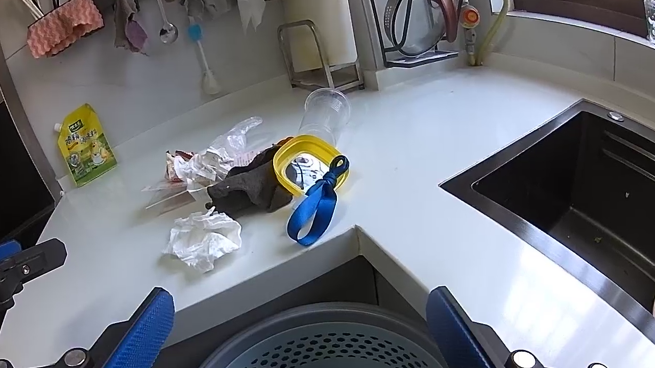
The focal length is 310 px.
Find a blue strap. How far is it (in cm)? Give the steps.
Location: (314, 210)
Edge pixels: (307, 190), (335, 209)
Size in the image = √((335 - 307)² + (209 - 190)²) = 34 px
Real size ≈ 3.0 cm
Depth = focal length × real size / size in the image = 310 × 3.0 / 34 = 27.4 cm
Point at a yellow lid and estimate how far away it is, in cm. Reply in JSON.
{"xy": [312, 164], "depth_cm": 33.6}
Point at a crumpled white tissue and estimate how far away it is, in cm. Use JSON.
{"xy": [204, 239], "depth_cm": 29.7}
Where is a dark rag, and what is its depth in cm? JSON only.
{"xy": [250, 190], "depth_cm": 30.3}
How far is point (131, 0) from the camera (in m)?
0.480
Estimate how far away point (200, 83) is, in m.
0.695
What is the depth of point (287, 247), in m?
0.276
